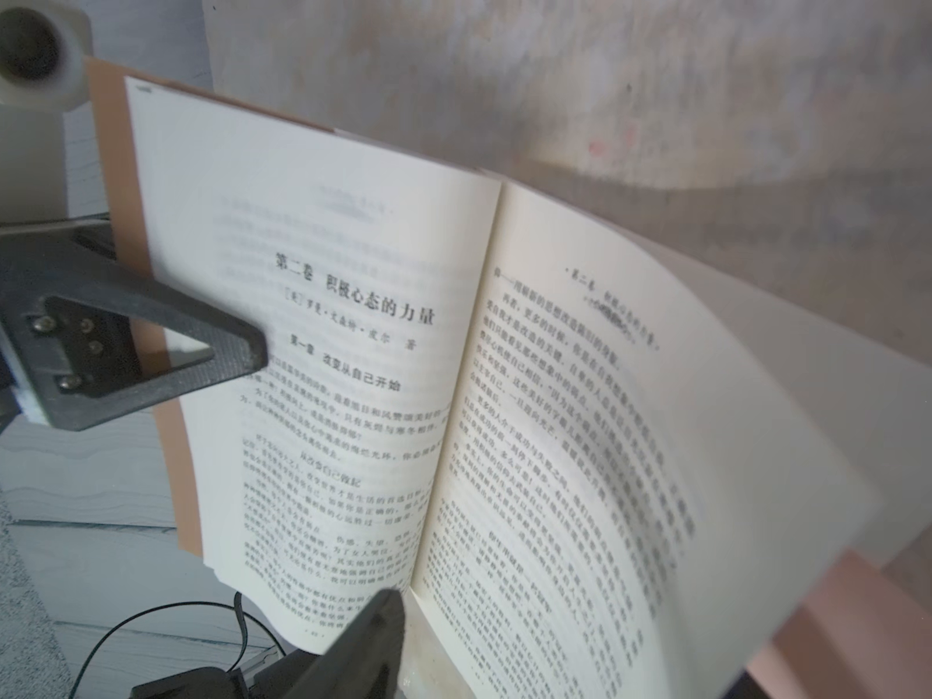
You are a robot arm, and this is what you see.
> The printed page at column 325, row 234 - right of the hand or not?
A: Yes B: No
B
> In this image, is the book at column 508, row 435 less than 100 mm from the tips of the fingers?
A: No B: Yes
B
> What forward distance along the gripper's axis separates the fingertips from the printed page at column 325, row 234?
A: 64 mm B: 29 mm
A
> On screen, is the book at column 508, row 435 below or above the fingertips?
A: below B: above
B
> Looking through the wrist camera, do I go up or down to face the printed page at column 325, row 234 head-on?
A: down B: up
B
